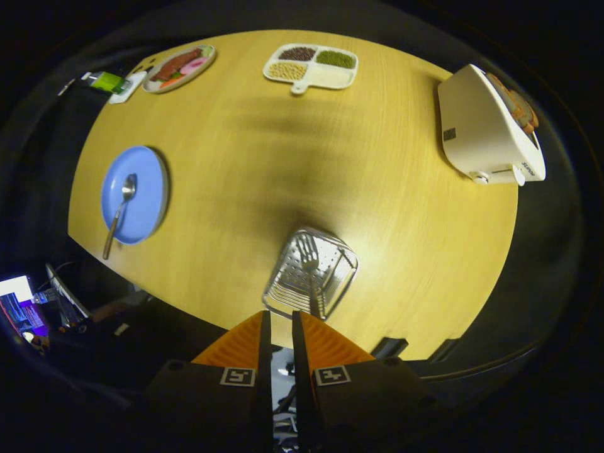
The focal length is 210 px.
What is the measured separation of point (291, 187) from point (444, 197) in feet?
0.772

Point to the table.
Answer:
(264, 145)

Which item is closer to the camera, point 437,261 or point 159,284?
point 437,261

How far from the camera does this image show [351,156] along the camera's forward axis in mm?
270

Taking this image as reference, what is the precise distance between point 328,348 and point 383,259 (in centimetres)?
21.5

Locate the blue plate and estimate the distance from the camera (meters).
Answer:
(151,189), 0.292 meters

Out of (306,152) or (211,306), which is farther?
(211,306)

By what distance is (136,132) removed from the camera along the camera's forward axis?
0.978ft

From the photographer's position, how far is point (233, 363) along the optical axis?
70 millimetres

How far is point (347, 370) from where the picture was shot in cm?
6.3

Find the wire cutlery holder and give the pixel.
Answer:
(287,276)

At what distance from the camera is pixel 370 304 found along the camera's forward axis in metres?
0.283

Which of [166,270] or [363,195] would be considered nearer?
[363,195]

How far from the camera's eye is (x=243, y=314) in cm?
30.3

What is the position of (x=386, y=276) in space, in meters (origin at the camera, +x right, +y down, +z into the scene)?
(0.126, 0.082, 0.278)

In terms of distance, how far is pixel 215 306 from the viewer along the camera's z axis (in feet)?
1.007

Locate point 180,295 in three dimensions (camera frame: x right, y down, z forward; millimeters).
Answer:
(-222, 146, 314)

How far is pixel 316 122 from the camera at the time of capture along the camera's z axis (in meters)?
0.271

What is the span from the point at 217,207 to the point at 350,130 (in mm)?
240

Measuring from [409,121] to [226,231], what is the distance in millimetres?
352
